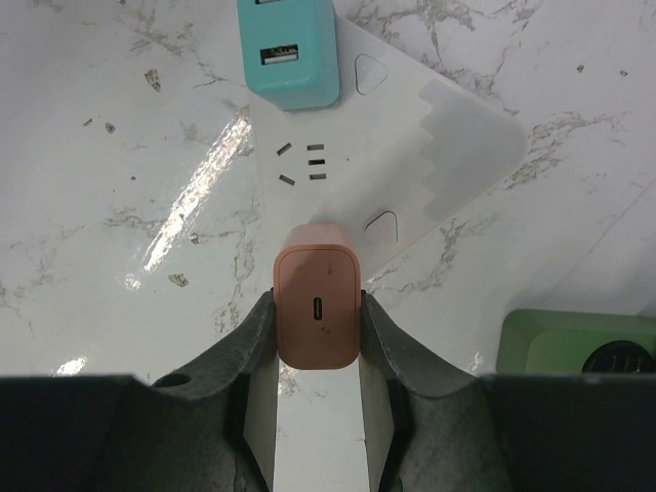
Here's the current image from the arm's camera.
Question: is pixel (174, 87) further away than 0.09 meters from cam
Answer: Yes.

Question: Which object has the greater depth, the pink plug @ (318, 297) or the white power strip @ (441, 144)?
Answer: The white power strip.

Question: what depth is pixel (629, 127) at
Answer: Approx. 0.208 meters.

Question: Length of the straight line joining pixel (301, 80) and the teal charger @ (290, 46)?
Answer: Approx. 0.011 meters.

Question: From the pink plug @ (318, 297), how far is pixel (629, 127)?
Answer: Approx. 0.197 meters.

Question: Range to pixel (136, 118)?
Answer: Approx. 0.204 meters.

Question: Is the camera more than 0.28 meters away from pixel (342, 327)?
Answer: No.

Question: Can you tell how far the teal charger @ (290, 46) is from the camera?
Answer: Approx. 0.125 meters.

